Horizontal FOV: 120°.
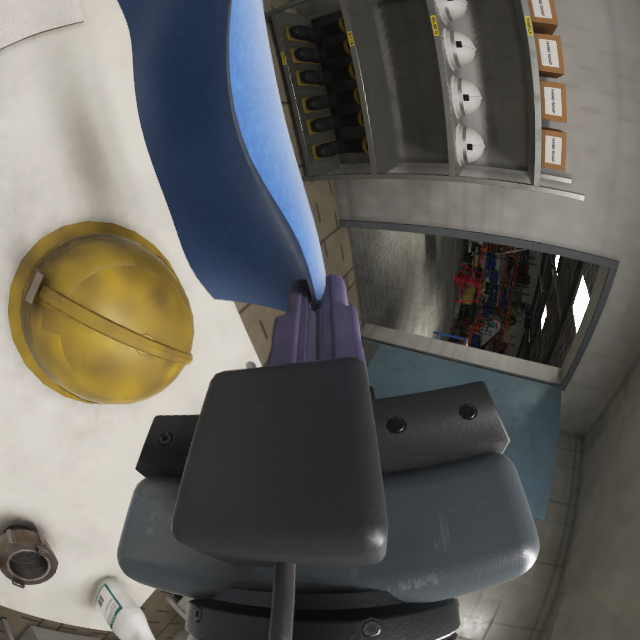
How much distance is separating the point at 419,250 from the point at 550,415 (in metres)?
3.33

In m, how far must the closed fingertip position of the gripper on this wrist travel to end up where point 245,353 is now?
0.49

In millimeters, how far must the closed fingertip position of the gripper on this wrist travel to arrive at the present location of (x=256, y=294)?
66

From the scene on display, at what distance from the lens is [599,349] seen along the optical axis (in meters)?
1.69

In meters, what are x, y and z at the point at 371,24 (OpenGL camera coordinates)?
(0.308, 1.765, -1.187)

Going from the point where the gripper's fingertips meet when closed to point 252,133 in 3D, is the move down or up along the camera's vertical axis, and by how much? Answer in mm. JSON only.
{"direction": "up", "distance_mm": 56}

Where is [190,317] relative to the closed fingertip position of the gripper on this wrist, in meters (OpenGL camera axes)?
(-0.165, -0.007, -0.206)

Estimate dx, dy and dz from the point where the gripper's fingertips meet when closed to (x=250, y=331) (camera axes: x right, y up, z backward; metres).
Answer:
(-0.417, -0.079, -1.635)

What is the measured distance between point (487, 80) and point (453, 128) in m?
0.51

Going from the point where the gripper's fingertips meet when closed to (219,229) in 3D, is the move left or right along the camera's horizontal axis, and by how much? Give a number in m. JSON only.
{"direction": "left", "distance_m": 0.065}

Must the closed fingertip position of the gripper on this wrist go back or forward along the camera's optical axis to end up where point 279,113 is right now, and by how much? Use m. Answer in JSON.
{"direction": "back", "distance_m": 0.054}

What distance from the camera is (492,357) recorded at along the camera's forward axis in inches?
99.39

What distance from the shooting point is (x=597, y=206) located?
3.981 ft

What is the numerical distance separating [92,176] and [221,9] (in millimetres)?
323

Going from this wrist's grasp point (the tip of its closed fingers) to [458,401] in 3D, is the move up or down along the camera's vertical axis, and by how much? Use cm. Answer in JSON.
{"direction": "down", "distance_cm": 3.0}

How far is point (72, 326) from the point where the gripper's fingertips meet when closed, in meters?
0.25

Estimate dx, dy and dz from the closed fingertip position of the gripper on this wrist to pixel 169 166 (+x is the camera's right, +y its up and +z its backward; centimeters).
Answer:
(-10.2, 9.3, -1.2)

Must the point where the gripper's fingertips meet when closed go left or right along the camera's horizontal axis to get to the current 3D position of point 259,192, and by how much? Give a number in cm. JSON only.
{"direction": "left", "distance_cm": 3.1}

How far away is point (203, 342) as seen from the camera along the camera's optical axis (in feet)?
1.71

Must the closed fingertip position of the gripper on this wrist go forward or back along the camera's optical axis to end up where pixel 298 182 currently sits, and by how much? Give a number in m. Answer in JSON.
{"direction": "back", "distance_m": 0.040}
